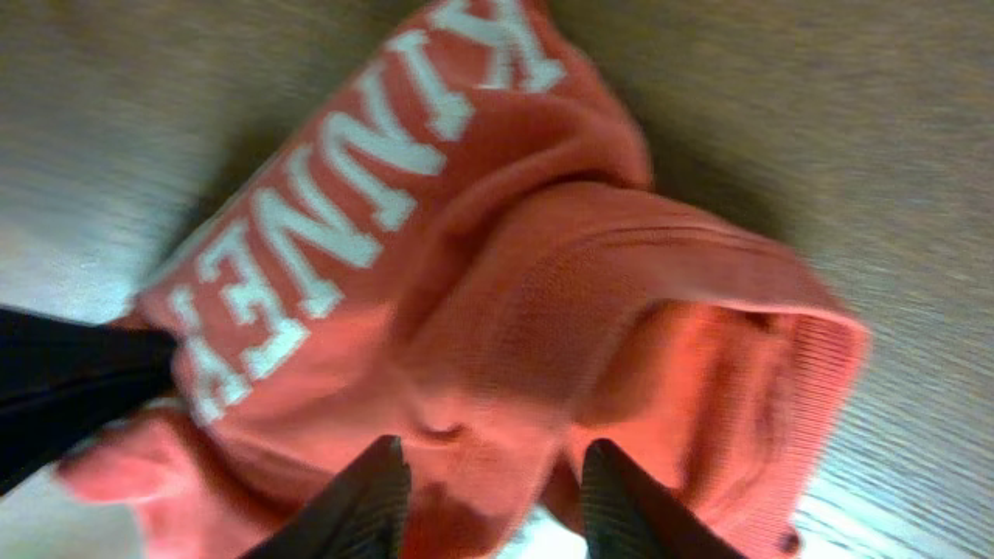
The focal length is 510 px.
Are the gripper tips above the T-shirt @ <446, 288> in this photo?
No.

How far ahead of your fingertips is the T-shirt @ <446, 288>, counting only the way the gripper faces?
Close to 4 cm.

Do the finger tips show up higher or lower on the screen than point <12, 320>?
The finger tips are lower in the image.

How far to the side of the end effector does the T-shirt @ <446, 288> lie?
It comes to 1 cm left.

